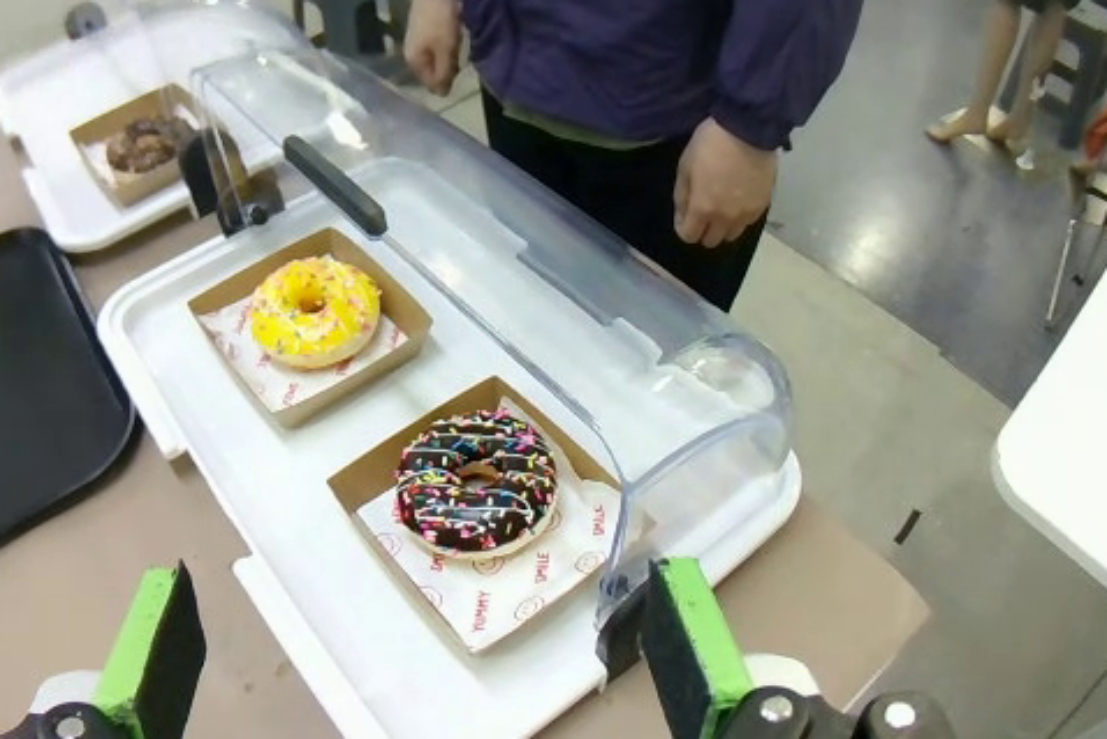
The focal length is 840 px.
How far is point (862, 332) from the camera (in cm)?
162.1
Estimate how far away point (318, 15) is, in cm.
260.1
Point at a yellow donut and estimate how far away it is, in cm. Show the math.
Pixel: (318, 309)
Opposite edges: (253, 312), (378, 312)
Span in the image = 378 - 253 = 125 px
Real span ≈ 9.0 cm
Distance from the camera = focal length × real span / span in the image = 840 × 9.0 / 125 = 60.5 cm
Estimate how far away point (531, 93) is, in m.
0.747
